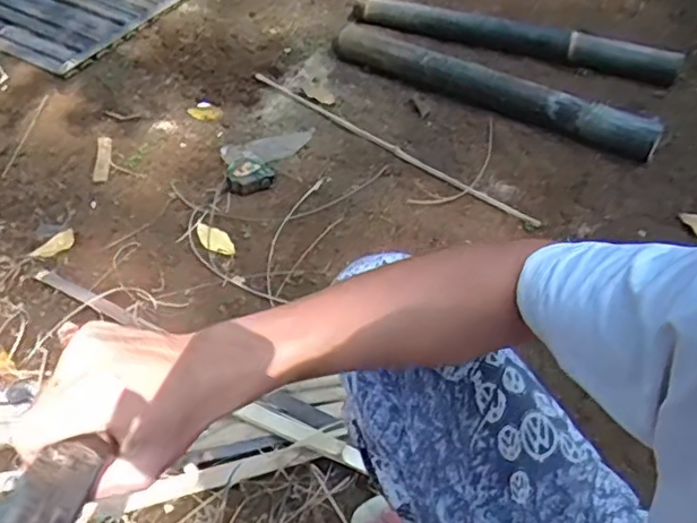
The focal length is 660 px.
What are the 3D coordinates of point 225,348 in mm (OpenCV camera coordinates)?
(-76, 54, 409)

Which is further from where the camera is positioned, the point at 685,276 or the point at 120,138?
the point at 120,138

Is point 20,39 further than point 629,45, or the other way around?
point 20,39

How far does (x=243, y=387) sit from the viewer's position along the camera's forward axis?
0.396 metres

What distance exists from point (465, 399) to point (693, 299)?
0.798 feet

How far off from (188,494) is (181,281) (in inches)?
14.58

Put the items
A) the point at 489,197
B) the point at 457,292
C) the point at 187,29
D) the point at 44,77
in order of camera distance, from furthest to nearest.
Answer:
the point at 187,29
the point at 44,77
the point at 489,197
the point at 457,292

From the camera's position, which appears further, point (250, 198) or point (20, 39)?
point (20, 39)

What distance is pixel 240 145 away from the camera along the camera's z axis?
131.6 centimetres

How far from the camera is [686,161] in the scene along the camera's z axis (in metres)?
1.230

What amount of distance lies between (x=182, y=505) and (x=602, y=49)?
124.3cm

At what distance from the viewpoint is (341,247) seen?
1.147 metres

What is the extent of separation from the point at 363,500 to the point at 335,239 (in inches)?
18.27

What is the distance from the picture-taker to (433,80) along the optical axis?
1.426m

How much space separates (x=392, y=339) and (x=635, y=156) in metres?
1.021

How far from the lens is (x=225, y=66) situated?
1.547 m

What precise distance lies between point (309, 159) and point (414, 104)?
278mm

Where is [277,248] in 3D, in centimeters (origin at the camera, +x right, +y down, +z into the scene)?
(-12.4, -2.3, 115.4)

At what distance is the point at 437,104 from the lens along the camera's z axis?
140.9 centimetres

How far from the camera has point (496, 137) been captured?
51.76 inches

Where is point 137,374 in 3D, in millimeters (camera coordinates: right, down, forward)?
(-114, 61, 355)

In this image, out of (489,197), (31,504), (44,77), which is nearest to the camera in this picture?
(31,504)

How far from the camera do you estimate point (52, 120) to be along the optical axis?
1410mm
